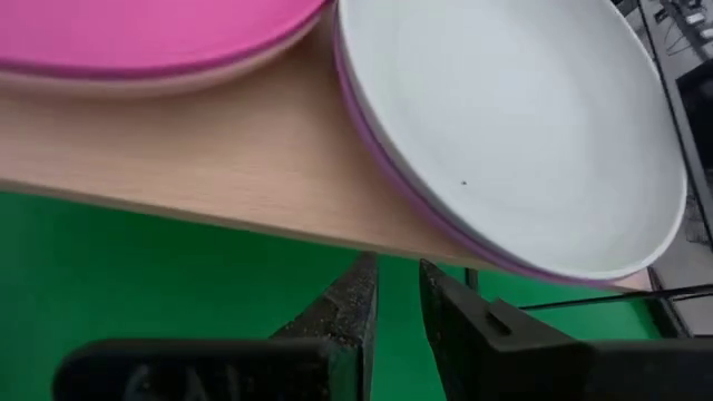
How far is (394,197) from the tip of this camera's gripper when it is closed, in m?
0.049

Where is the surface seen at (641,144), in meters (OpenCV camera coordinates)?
(0.149, -0.031, 0.187)

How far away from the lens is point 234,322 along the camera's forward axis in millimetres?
242

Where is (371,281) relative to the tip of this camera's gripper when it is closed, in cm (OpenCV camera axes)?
(-0.7, 0.0, -2.4)

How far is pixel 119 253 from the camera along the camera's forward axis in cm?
23.4

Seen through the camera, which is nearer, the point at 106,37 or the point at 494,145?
the point at 106,37

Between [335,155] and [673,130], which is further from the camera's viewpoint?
[673,130]

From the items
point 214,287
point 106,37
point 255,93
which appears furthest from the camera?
point 214,287

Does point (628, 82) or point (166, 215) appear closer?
point (166, 215)

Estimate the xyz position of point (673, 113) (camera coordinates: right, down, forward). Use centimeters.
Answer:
(16.7, -4.7, 18.8)

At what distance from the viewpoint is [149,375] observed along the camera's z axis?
0.037 meters

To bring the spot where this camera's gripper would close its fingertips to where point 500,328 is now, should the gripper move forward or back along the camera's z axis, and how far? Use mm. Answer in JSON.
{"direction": "back", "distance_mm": 47}

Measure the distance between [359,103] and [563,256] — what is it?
103mm

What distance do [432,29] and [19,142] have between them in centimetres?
18.1

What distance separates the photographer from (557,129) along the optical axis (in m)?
0.193

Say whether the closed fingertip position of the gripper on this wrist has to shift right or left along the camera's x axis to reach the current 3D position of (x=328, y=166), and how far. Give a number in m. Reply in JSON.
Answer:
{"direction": "left", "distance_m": 0.022}

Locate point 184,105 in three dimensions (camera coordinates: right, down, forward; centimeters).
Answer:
(-6.5, -3.7, 13.6)

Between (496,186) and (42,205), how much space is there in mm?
273

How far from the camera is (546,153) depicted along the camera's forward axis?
18.5 cm

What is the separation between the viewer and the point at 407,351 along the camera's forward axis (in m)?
0.273

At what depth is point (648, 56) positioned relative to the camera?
0.202m

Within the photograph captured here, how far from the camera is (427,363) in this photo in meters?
0.275

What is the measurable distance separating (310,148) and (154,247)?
0.159m

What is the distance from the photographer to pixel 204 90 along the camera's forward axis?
14.0 cm

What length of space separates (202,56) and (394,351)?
23.5 centimetres

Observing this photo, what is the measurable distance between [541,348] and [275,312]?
0.229 meters

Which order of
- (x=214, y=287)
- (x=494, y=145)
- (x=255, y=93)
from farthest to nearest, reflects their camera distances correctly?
(x=214, y=287) → (x=494, y=145) → (x=255, y=93)
